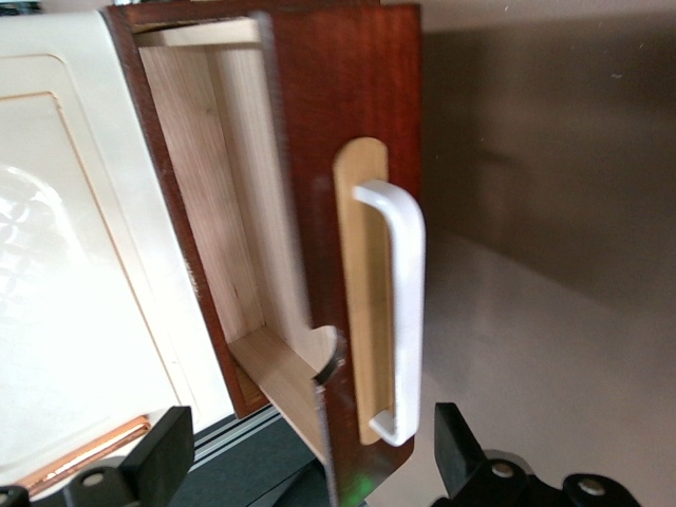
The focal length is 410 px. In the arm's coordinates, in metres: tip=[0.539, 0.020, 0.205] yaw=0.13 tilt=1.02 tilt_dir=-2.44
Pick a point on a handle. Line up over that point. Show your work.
Handle: at (399, 210)
Where the gripper would land: (586, 221)
Error right in the picture: about -0.022 m
Error up in the picture: about 0.050 m
Picture right, in the arm's axes = (cos(yaw), sin(yaw)) = (cos(0.13), sin(0.13)) = (0.992, 0.130)
Picture up, in the arm's axes = (-sin(yaw), cos(yaw)) = (-0.130, 0.992)
Move = error right * picture right + error up * picture up = -0.022 * (0.992, 0.130) + 0.050 * (-0.130, 0.992) = (-0.028, 0.047) m
Goal = tip + move = (0.539, 0.020) + (-0.028, 0.047) = (0.511, 0.067) m
Distance to move = sqrt((-0.028)^2 + 0.047^2) = 0.055 m
Lined up before the move (within 0.02 m)? 0.055 >= 0.02, so no
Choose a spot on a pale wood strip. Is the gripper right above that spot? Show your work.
Pale wood strip: at (362, 158)
Where the gripper would land: (586, 221)
Error right in the picture: about -0.049 m
Error up in the picture: about 0.065 m
Picture right, in the arm's axes = (cos(yaw), sin(yaw)) = (cos(0.13), sin(0.13)) = (0.992, 0.130)
Picture up, in the arm's axes = (-sin(yaw), cos(yaw)) = (-0.130, 0.992)
Move = error right * picture right + error up * picture up = -0.049 * (0.992, 0.130) + 0.065 * (-0.130, 0.992) = (-0.057, 0.058) m
Goal = tip + move = (0.539, 0.020) + (-0.057, 0.058) = (0.482, 0.078) m
Distance to move = sqrt((-0.057)^2 + 0.058^2) = 0.081 m
Lined up (within 0.02 m)? 0.081 >= 0.02, so no
